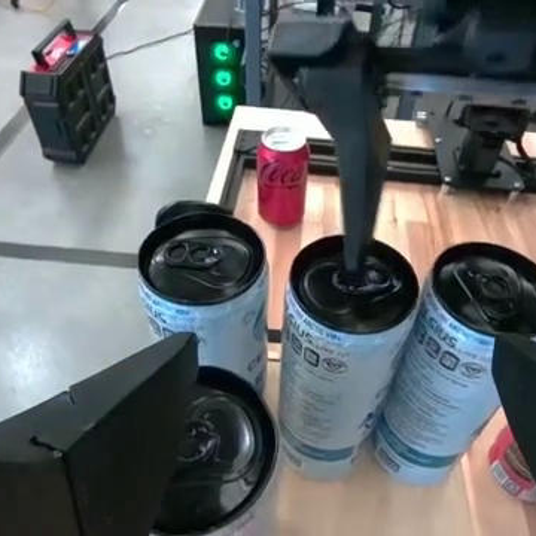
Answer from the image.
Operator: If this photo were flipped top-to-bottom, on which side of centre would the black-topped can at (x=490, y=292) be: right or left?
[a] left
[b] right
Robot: b
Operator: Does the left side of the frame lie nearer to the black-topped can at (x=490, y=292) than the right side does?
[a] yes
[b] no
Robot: b
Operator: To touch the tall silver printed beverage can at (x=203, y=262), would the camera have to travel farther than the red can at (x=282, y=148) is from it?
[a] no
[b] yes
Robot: a
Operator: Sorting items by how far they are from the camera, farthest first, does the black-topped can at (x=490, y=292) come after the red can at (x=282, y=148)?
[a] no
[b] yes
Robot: b
